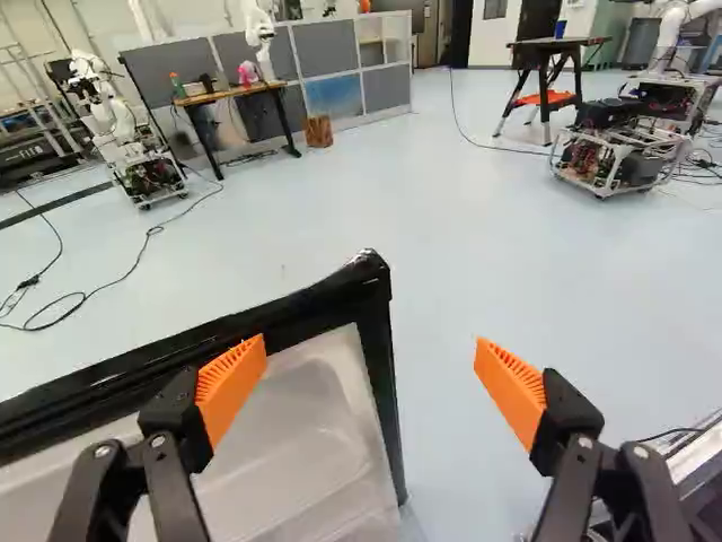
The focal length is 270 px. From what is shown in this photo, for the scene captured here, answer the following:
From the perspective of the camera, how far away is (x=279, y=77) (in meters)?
3.19

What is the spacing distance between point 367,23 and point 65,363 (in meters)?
4.59

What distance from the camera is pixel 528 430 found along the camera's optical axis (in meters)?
0.12

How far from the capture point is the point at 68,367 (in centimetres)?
119.3

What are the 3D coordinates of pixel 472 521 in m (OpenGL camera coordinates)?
(0.251, -0.600, -0.668)

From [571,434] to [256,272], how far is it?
1.67 meters

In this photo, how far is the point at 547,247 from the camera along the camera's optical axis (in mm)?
1491

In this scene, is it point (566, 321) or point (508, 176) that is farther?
point (508, 176)

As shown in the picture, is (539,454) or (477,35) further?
(477,35)

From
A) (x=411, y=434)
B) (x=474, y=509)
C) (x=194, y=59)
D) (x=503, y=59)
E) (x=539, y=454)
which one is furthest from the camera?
(x=503, y=59)

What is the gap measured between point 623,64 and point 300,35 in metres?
6.98

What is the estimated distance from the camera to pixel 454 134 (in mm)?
3250

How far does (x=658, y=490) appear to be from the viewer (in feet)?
0.28

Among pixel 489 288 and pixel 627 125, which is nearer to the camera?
pixel 489 288

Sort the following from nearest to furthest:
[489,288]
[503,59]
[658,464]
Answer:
[658,464], [489,288], [503,59]

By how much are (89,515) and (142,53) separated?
379.9 cm

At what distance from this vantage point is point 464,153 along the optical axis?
275.0cm

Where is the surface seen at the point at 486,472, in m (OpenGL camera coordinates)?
(0.319, -0.529, -0.745)

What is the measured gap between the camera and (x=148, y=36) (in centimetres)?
313.5

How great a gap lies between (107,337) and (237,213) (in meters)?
1.27

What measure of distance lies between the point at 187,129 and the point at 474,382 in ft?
12.63

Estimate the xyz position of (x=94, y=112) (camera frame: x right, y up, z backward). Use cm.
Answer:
(-211.0, 129.2, -195.1)

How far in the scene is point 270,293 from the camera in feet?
4.70
